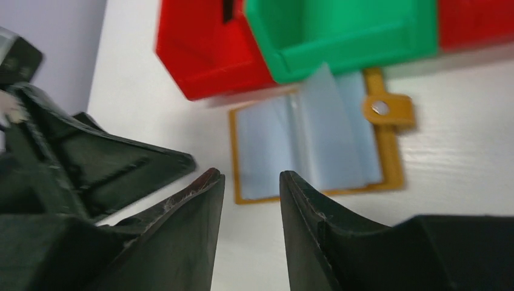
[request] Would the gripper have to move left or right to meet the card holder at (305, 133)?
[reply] Right
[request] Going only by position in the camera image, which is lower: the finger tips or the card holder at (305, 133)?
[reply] The finger tips
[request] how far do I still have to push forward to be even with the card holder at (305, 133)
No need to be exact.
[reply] 0.08 metres
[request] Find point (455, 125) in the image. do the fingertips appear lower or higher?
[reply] Lower
